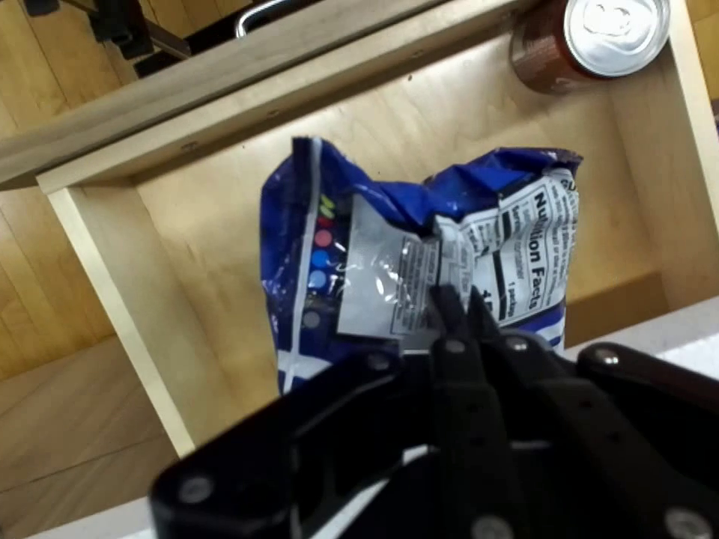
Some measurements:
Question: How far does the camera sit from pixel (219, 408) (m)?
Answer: The depth is 0.403 meters.

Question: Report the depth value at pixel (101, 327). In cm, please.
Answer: The depth is 120.1 centimeters.

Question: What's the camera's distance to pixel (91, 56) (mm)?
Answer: 1092 millimeters, roughly.

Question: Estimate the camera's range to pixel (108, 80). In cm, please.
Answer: 109.7 centimeters.

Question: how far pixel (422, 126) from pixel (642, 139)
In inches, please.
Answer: About 5.7 inches.

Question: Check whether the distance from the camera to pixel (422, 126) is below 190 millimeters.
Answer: no

